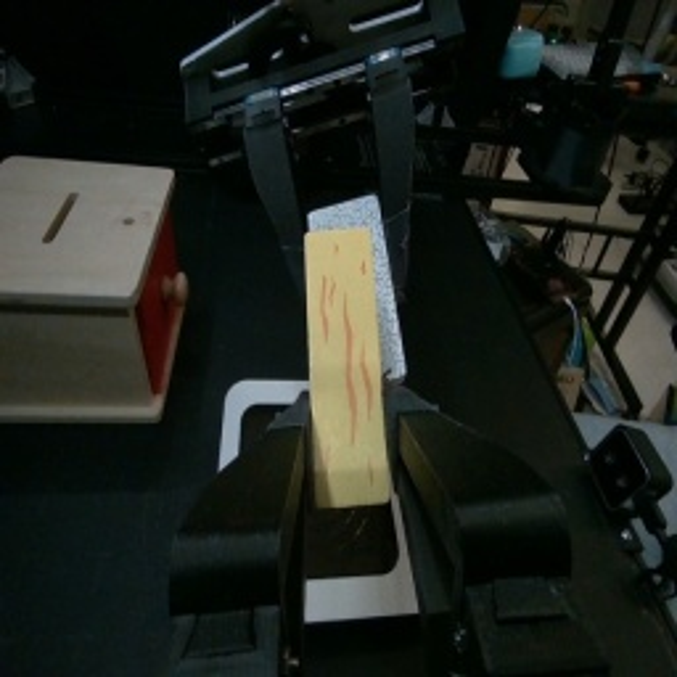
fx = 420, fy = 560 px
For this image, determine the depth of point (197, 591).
7.1 cm
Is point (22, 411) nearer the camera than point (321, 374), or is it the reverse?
point (321, 374)
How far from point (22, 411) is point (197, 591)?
34.0 cm
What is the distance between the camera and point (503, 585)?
7.2 cm
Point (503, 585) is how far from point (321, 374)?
6.6 cm
